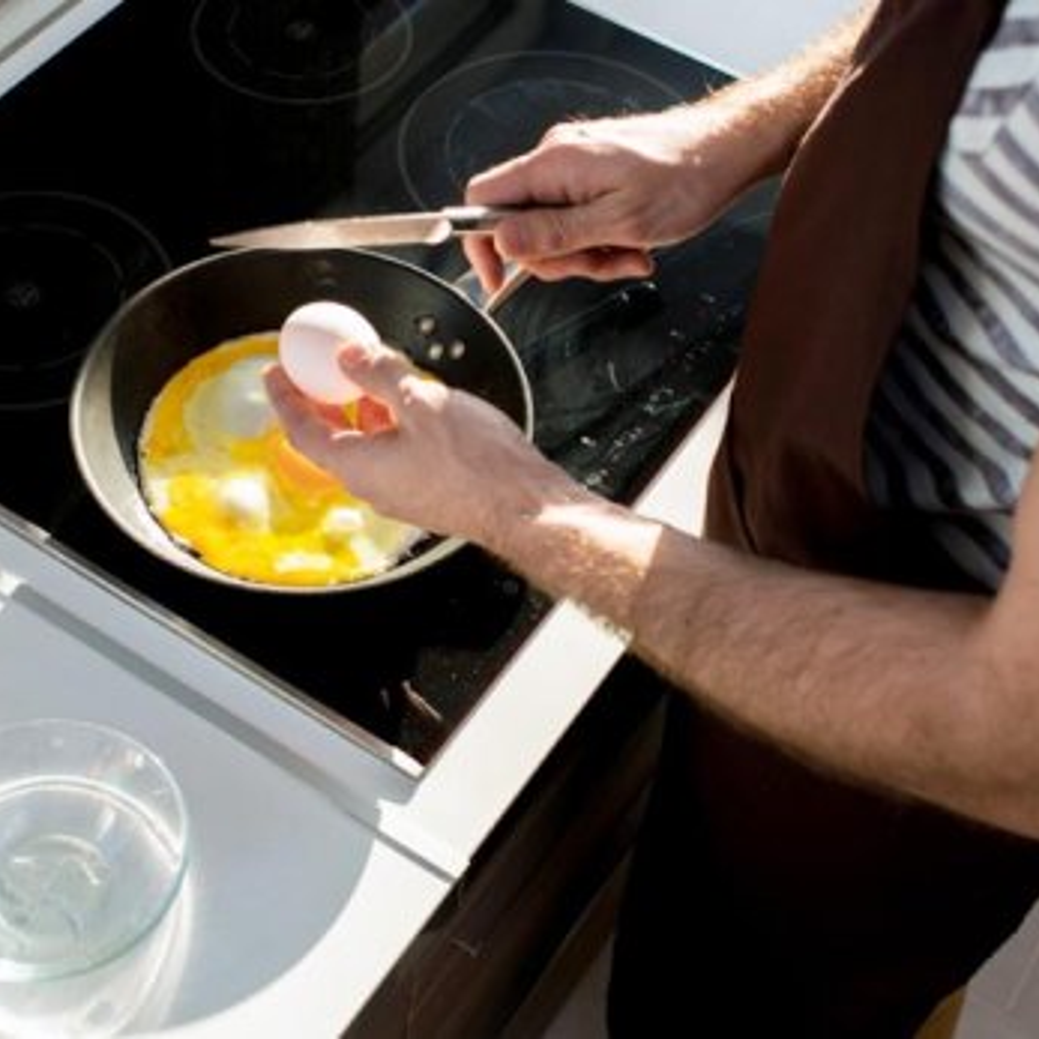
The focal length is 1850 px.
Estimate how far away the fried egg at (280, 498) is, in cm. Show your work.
Opposite edges: (191, 360), (357, 584)
Physical size ~ 16.9 cm
Apparent size = sqrt((357 - 191)**2 + (584 - 360)**2) = 279 px
Distance from the camera = focal length * physical size / apparent size = 1850 * 16.9 / 279 = 112.1 cm
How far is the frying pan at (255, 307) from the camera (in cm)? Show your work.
Opposite edges: (68, 420), (535, 420)
Physical size ~ 29.8 cm
Apparent size = 535 - 68 = 467 px
Distance from the camera = focal length * physical size / apparent size = 1850 * 29.8 / 467 = 118.1 cm
